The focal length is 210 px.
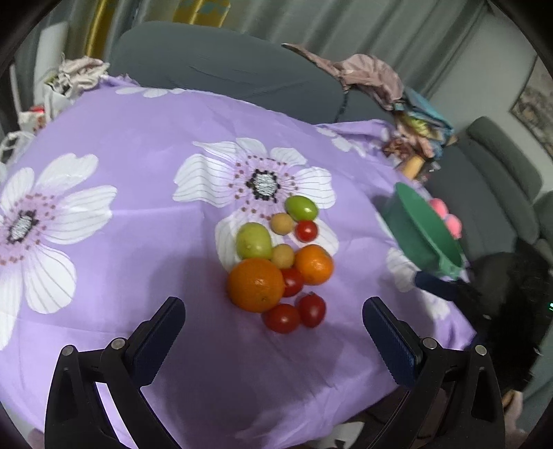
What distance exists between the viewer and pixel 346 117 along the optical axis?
2.092ft

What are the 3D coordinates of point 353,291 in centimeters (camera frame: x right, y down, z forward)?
(9.2, 6.5, 23.5)

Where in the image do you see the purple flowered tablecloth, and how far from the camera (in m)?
(145, 214), 0.175 m

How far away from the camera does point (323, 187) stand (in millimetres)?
322

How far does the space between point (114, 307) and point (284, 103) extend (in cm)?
65.8

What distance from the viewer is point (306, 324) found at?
17.9cm

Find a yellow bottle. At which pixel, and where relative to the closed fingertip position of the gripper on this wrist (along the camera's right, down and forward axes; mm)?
(411, 166), offset (584, -337, 614)

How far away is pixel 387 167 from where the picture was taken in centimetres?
58.0

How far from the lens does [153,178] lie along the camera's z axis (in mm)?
213

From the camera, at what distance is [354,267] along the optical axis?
261mm

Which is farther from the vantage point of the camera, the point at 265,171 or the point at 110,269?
the point at 265,171

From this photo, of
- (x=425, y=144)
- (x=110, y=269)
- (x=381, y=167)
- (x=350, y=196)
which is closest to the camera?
(x=110, y=269)

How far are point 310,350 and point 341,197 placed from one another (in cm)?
24.2

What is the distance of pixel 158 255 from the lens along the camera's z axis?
15.8 cm

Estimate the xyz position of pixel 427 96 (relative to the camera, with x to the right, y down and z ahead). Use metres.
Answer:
(1.114, -1.029, 1.005)

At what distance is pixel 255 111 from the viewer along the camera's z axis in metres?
0.467

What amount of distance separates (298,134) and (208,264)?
0.419 metres

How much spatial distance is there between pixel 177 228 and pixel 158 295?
0.061 meters

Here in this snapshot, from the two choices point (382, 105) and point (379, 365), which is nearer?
point (379, 365)
